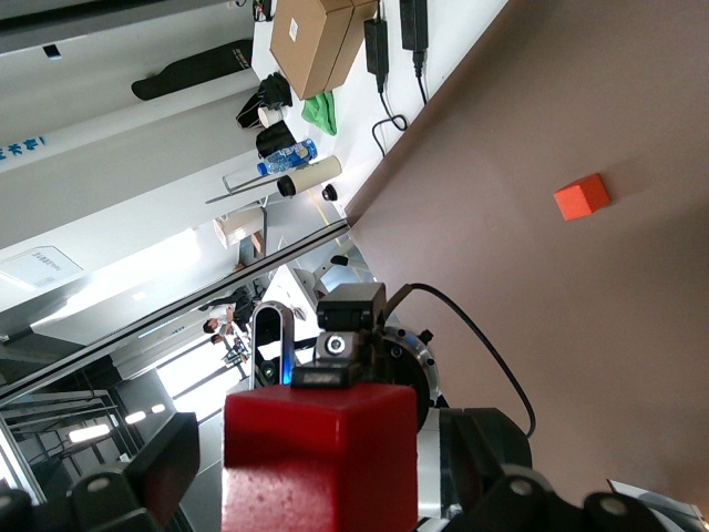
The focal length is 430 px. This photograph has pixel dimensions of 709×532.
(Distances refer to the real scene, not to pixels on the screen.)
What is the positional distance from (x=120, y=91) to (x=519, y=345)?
8.668 ft

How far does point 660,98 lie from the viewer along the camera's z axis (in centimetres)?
53.8

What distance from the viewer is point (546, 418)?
1073 mm

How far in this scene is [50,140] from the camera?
7.859 feet

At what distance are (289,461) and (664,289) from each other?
71.7cm

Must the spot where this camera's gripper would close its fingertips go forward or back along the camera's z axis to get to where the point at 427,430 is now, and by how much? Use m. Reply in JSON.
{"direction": "forward", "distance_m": 0.237}

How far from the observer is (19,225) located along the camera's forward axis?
2.260 m

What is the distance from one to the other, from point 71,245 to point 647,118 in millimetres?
2896

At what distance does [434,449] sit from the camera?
0.393 m

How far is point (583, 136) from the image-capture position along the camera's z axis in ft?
2.132

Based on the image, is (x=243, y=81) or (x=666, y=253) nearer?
(x=666, y=253)

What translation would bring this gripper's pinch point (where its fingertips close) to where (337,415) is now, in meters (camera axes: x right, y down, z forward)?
(0.005, -0.015, -0.035)

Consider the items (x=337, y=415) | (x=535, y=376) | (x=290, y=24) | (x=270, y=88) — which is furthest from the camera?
(x=270, y=88)

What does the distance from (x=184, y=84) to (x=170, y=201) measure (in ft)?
2.366

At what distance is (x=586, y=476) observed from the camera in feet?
3.419

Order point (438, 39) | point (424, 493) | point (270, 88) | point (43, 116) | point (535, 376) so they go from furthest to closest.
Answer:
point (43, 116), point (270, 88), point (535, 376), point (438, 39), point (424, 493)

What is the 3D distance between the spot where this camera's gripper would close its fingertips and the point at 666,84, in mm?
608

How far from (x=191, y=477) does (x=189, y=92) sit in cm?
295.2

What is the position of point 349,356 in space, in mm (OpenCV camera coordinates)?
(-4, 39, 189)

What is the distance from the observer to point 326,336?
8.02 inches

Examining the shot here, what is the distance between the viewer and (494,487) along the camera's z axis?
0.346 feet

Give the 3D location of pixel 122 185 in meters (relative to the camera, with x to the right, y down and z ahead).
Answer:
(-1.365, -0.479, 2.472)

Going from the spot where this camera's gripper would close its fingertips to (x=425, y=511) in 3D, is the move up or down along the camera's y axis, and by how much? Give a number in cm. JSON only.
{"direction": "down", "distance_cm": 16.3}

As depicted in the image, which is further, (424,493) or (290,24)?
(290,24)

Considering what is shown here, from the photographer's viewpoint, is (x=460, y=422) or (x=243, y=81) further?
(x=243, y=81)

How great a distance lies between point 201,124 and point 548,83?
250.5 cm

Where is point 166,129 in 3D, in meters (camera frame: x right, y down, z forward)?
(-1.178, -0.857, 2.629)
